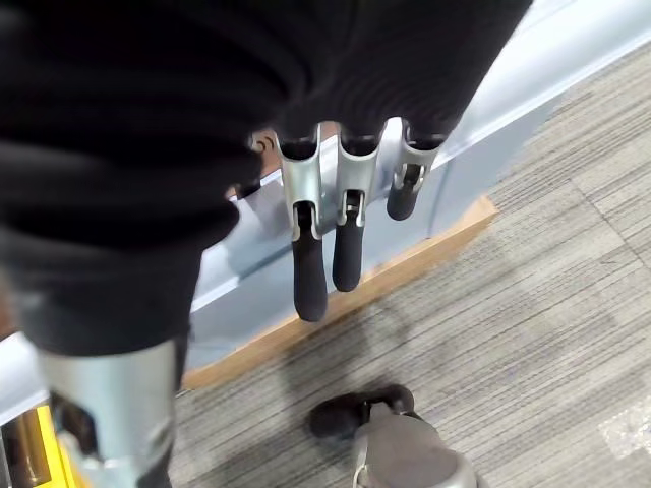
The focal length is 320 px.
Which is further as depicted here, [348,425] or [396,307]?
[396,307]

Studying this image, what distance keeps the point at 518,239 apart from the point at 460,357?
0.807 feet

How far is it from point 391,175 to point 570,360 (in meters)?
0.583

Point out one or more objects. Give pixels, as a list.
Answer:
- box wall [488, 121]

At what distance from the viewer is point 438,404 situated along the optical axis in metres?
0.561

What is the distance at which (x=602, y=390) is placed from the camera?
1.675ft

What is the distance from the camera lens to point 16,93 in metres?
0.041

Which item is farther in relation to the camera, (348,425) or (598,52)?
(348,425)

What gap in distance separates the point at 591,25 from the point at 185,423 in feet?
2.304

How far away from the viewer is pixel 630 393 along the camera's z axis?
500 millimetres

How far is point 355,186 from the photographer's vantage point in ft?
0.450

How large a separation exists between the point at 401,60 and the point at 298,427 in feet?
1.958

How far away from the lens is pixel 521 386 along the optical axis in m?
0.544

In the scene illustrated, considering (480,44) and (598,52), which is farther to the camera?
(598,52)

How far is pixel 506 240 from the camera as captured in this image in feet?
1.983

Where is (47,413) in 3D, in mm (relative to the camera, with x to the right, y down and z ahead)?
(-349, 204, 429)

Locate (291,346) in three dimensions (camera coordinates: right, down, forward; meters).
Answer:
(-0.033, 0.158, 0.591)

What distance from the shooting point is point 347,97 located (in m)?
0.081
